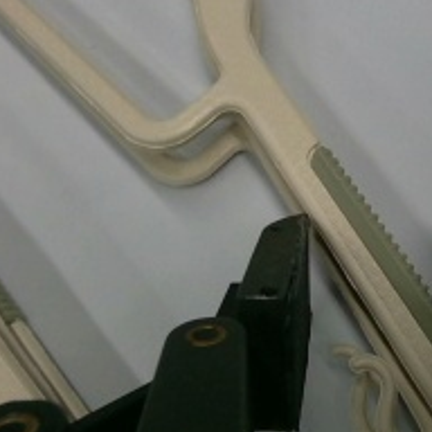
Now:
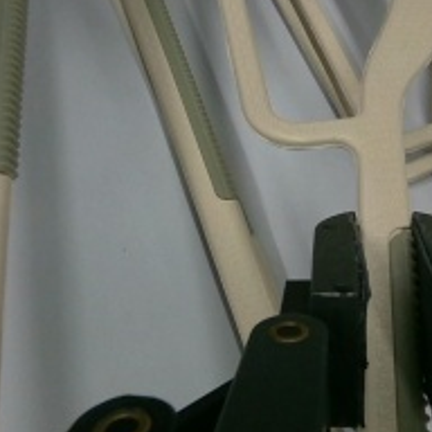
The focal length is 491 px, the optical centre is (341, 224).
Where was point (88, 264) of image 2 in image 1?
out of view
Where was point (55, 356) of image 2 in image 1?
out of view
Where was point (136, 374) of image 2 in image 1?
out of view
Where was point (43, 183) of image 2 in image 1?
out of view
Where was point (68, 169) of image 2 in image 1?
out of view
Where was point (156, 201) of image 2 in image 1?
out of view
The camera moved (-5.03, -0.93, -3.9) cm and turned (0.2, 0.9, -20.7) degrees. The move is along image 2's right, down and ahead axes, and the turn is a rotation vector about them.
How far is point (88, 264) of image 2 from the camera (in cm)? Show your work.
Same point in image 1: out of view, so can't triangulate
Depth ≈ 14.3 cm
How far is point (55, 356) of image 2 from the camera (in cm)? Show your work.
Same point in image 1: out of view, so can't triangulate
Depth ≈ 13.4 cm
